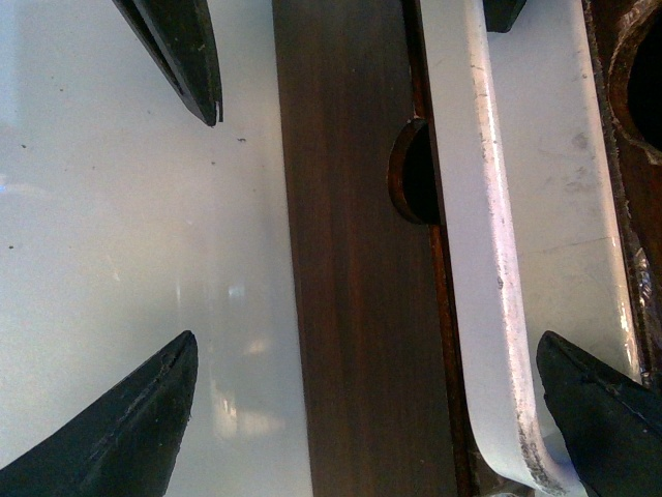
Could you estimate how far point <212, 445> is from the camera (centimeters)? No need to be exact. 21
What distance separates point <52, 26> from point <212, 445> (centimeters)? No need to be exact. 22
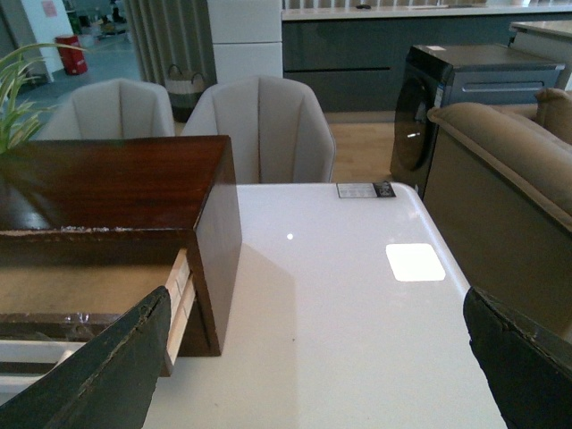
Could you estimate how far point <290, 130> is from the camera (centimeters)? No need to be exact. 115
What distance separates point <186, 289> from point <405, 409> (centimeters)? No need to be exact. 30
